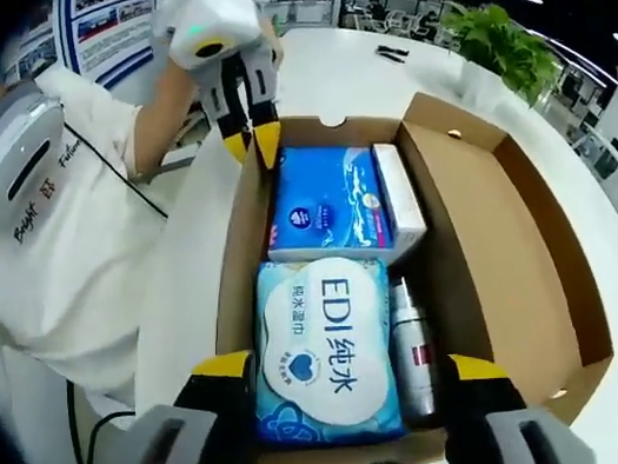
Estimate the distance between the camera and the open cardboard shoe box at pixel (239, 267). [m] approx. 0.168 m
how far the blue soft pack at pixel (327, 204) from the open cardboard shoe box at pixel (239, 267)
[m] approx. 0.088 m
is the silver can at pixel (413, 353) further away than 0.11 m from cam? yes
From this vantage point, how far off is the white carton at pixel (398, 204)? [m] approx. 0.198 m
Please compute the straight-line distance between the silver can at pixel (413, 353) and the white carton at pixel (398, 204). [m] approx. 0.122 m
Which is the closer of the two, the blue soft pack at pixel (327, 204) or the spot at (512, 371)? the spot at (512, 371)
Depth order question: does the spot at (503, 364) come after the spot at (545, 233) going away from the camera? no
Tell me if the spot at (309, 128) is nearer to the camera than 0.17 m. no
